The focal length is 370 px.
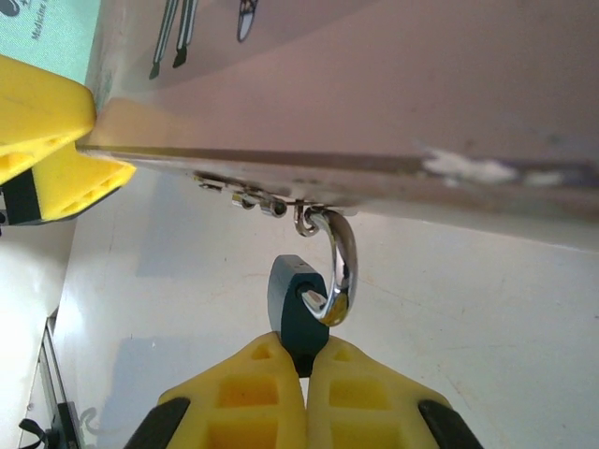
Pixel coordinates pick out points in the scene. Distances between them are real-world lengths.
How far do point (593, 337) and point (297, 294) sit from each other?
68 millimetres

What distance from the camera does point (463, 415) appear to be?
101mm

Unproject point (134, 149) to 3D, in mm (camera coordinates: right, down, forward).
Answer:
(-40, -19, 90)

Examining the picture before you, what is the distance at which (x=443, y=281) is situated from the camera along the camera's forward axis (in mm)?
112

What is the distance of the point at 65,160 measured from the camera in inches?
6.68

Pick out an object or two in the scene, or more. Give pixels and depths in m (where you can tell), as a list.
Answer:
- silvery shackle [341,267]: 0.075 m
- padlock [296,301]: 0.088 m
- latch [305,220]

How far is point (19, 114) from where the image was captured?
10.8cm

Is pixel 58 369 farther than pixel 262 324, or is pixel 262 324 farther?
pixel 58 369

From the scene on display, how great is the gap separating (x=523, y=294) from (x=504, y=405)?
2.9 cm

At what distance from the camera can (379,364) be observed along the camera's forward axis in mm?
80

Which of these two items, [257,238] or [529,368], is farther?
[257,238]

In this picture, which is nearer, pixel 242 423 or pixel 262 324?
pixel 242 423

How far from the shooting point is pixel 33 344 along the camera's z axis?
604 mm

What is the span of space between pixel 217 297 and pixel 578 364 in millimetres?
167

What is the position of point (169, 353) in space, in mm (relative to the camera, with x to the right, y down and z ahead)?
(-86, 87, 247)

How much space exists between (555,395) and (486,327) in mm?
21

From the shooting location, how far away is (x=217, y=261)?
0.21m

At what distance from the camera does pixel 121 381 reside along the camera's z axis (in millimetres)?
311
